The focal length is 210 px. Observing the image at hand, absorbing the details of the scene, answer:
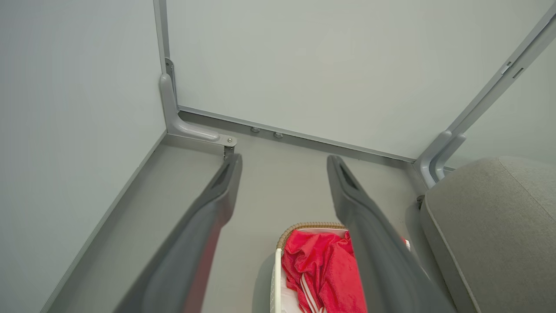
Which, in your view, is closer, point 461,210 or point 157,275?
point 157,275

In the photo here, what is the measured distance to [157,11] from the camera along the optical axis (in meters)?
0.444

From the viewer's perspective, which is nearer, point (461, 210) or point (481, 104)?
point (461, 210)

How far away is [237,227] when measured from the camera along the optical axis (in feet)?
1.803

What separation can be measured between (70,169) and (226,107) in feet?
1.524

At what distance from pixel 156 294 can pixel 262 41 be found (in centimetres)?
61.5

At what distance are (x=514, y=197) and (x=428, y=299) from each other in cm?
59.7

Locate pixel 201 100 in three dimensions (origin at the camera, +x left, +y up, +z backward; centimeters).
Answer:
(25.5, 16.3, -69.9)

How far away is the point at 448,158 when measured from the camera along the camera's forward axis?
0.813 m

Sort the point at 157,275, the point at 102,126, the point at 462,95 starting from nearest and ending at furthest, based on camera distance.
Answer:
1. the point at 157,275
2. the point at 102,126
3. the point at 462,95

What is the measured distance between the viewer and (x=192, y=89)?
67.5 cm

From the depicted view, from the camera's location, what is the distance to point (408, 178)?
0.858 metres

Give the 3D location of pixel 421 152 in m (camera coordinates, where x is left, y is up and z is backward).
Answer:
(-0.552, -0.013, -0.808)

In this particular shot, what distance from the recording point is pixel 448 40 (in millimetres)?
547

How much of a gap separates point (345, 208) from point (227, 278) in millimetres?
483

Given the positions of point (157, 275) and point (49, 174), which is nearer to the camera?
point (157, 275)

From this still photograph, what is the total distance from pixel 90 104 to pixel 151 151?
255mm

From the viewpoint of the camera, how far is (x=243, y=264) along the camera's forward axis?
0.490m

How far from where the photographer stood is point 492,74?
0.601m

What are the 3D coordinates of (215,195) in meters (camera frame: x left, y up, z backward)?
(0.024, -0.018, -0.080)

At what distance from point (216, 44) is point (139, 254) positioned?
1.817ft

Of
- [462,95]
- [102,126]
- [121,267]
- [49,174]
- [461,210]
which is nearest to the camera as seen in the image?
[49,174]

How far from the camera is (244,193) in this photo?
0.623 m
